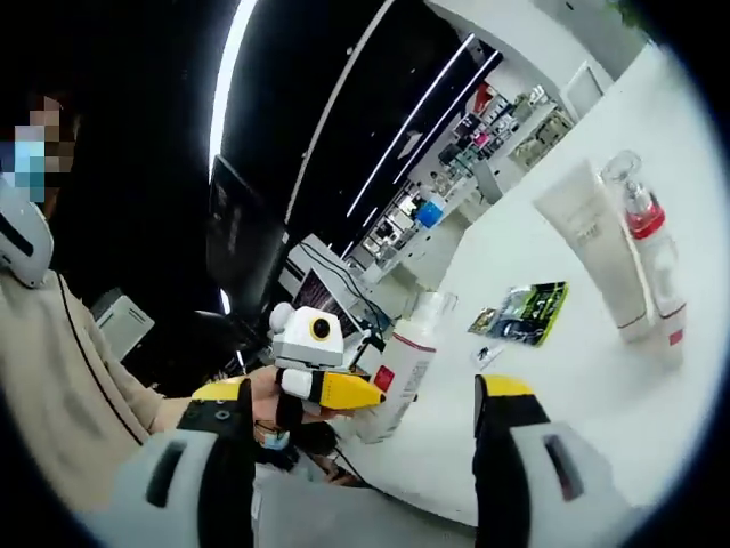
Check whether pixel [300, 171] lies at a greater depth than pixel [473, 83].
Answer: no
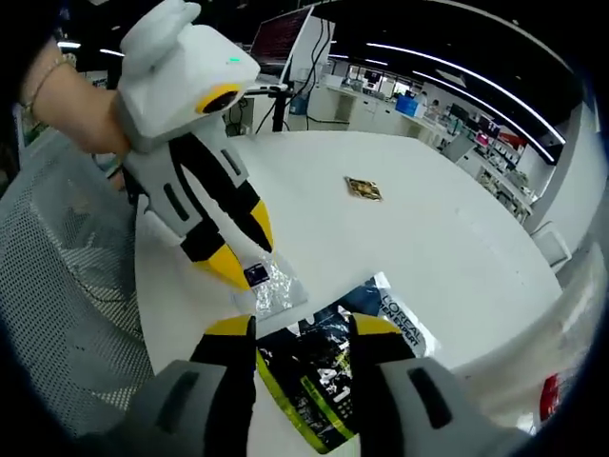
Check whether pixel [312, 285] lies at a greater depth than pixel [323, 332].
Answer: yes
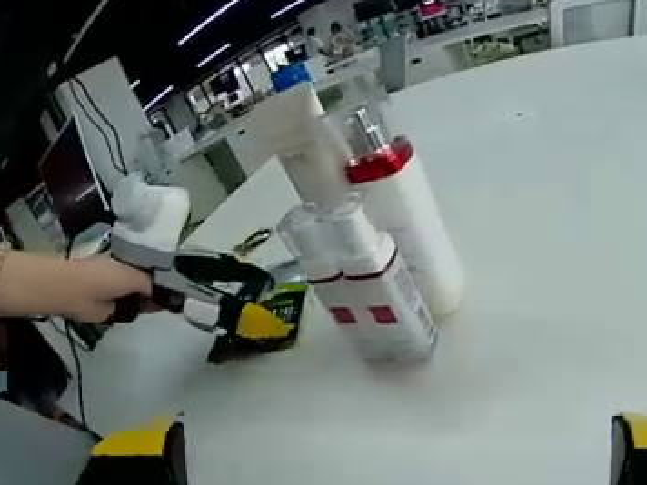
Check whether pixel [506, 157] lies at a greater depth than pixel [246, 75].
Answer: no
